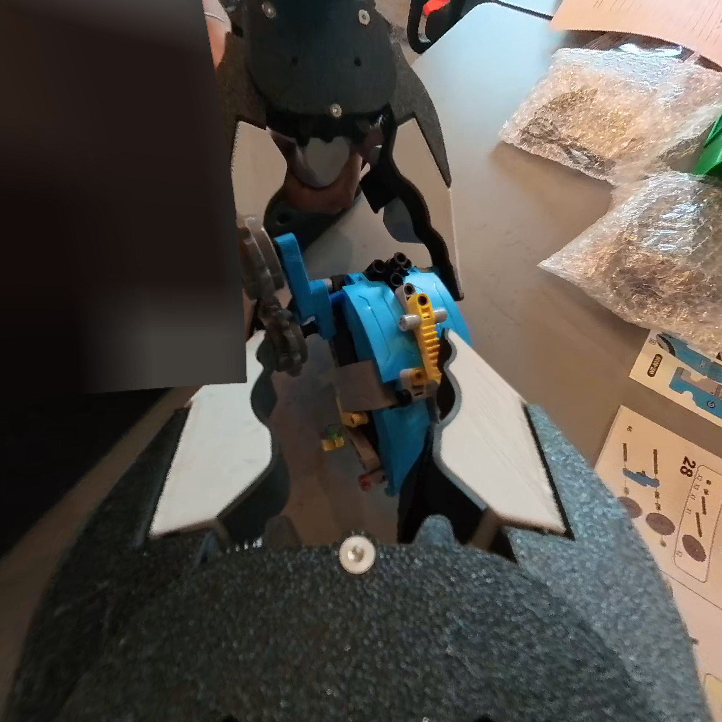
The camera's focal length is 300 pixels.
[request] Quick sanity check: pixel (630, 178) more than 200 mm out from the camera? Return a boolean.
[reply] True
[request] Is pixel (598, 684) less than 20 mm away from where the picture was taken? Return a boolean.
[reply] False
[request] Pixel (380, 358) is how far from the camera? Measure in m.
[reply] I'd estimate 0.134 m.
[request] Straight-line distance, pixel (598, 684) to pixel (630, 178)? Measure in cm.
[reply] It comes to 38.1 cm.
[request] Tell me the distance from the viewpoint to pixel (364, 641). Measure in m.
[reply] Somewhere near 0.042 m.
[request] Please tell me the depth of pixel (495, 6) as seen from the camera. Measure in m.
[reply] Approximately 0.409 m.
